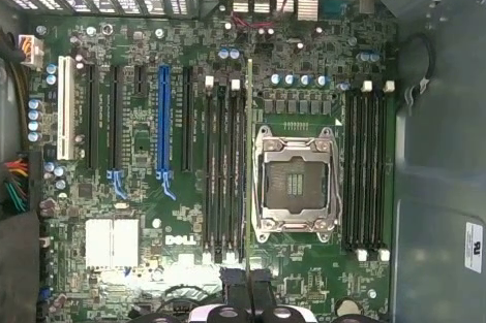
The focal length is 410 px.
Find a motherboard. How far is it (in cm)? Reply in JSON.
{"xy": [131, 243], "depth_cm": 34.6}
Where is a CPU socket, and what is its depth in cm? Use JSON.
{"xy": [299, 181], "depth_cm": 35.9}
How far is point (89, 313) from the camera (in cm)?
35.3
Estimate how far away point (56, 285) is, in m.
0.351
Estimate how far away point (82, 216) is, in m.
0.350
